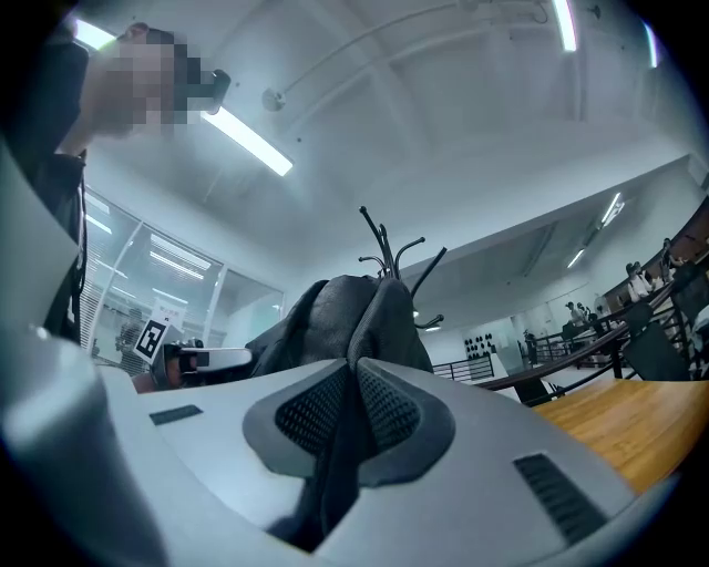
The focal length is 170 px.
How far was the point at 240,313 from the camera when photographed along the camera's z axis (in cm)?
176.8

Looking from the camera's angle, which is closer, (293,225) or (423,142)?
(423,142)

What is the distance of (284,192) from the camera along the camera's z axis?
2.10m

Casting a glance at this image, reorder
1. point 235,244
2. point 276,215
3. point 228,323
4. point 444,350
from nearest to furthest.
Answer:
1. point 228,323
2. point 235,244
3. point 276,215
4. point 444,350

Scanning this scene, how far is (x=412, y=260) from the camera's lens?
1.66 m

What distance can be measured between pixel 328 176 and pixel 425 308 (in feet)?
15.18

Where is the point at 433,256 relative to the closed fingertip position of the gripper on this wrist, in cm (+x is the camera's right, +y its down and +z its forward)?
(75.5, -26.7, 142.8)

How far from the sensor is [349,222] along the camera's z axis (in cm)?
246.3

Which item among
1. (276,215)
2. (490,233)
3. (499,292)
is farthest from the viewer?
(499,292)

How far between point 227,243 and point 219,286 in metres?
0.58

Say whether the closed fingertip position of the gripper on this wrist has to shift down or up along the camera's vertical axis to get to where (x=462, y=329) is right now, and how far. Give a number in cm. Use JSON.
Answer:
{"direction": "down", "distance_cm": 208.8}

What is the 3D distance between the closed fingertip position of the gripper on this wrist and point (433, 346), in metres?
6.92

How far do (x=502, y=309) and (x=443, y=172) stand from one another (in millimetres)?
5376

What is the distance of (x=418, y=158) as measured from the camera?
1943 mm

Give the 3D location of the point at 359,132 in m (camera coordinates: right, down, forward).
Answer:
(0.037, -1.764, 1.648)

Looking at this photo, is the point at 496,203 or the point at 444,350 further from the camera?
the point at 444,350

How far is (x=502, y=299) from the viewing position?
15.424ft

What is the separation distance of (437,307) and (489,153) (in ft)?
14.92

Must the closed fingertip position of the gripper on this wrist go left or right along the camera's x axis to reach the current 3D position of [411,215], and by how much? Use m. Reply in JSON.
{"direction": "right", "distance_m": 0.677}

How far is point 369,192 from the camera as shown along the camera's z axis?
91.24 inches

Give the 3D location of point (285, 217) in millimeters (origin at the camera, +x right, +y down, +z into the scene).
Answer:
(-1097, -941, 2397)

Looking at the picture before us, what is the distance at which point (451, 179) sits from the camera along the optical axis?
1780 millimetres

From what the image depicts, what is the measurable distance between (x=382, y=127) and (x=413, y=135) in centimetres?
41.9

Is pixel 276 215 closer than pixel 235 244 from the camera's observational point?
No

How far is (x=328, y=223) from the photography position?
2.62 metres

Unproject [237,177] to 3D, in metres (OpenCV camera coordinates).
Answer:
(-1.536, -1.305, 1.712)

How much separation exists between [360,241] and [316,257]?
2.694ft
